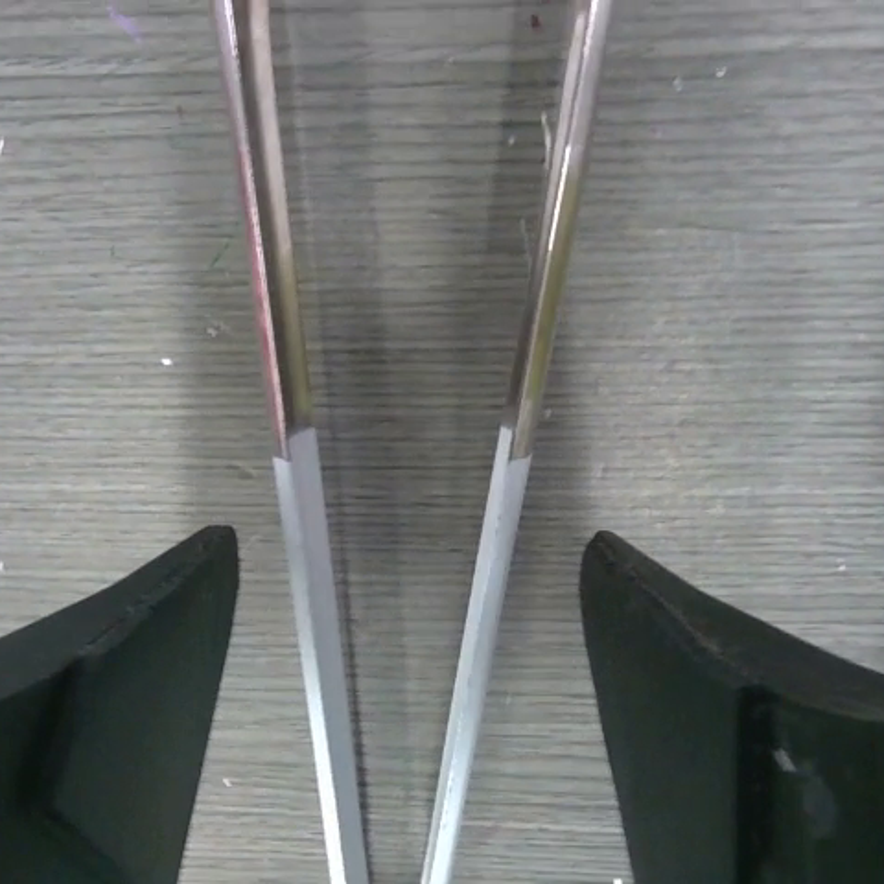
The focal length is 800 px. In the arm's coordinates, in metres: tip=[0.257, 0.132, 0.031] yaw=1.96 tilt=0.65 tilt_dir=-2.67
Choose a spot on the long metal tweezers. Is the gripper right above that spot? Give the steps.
Long metal tweezers: at (312, 544)
Where the gripper would land: (411, 513)
Error right in the picture: about -0.023 m
Error up in the picture: about -0.008 m
Picture right, in the arm's axes = (cos(yaw), sin(yaw)) = (cos(1.96), sin(1.96)) = (-0.379, 0.925)
Picture up, in the arm's axes = (-sin(yaw), cos(yaw)) = (-0.925, -0.379)
Move = error right * picture right + error up * picture up = -0.023 * (-0.379, 0.925) + (-0.008) * (-0.925, -0.379) = (0.016, -0.018) m
Target = tip + move = (0.257, 0.132) + (0.016, -0.018) = (0.273, 0.114) m
Length of the move = sqrt(0.016^2 + (-0.018)^2) = 0.024 m
Lined up (within 0.02 m)? 0.024 >= 0.02, so no
